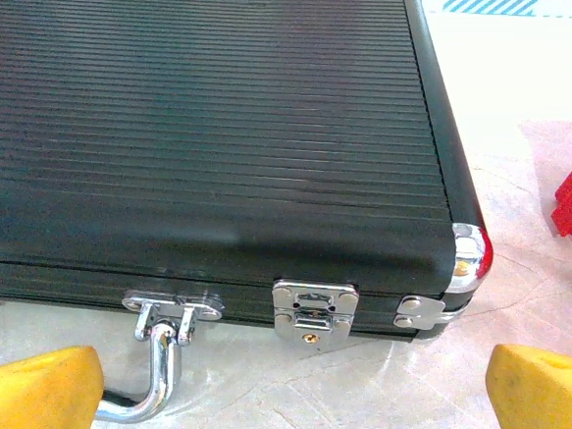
[INFO] larger camera distance the spot at pixel (498,90) or the spot at pixel (372,210): the spot at pixel (498,90)
[INFO] the spot at pixel (64,24) distance from viewpoint: 200 millimeters
[INFO] distant one of the spot at pixel (176,378), the spot at pixel (443,34): the spot at pixel (443,34)
[INFO] the spot at pixel (443,34) to the spot at pixel (176,378) dist: 350 millimeters
[INFO] distance camera to the spot at pixel (382,113): 151 millimeters
[INFO] the spot at pixel (443,145) distance from lens: 139 millimeters
[INFO] point-to-point distance the spot at pixel (498,90)–the spot at pixel (372,210): 231 millimeters
